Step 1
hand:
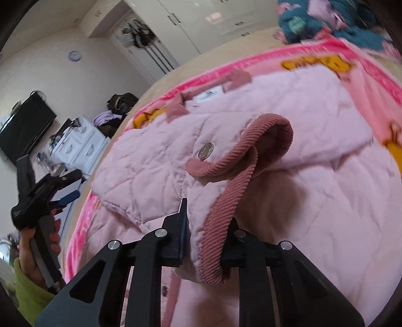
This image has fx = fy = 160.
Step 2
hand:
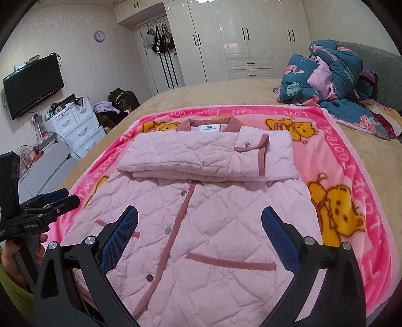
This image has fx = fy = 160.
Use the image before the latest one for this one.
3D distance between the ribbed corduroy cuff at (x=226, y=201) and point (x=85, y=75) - 107.6 in
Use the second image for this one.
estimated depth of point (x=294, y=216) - 9.1 in
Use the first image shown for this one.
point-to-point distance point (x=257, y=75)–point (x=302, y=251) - 16.8 in
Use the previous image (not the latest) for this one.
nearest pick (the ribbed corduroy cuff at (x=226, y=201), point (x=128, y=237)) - The ribbed corduroy cuff at (x=226, y=201)
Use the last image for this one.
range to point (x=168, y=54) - 104.1 in
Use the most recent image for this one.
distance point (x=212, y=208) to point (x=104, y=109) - 74.2 in
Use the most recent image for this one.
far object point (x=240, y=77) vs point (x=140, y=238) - Point (x=240, y=77)
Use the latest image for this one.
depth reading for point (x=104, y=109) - 60.8 in
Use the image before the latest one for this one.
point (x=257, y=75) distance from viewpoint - 14.2 in
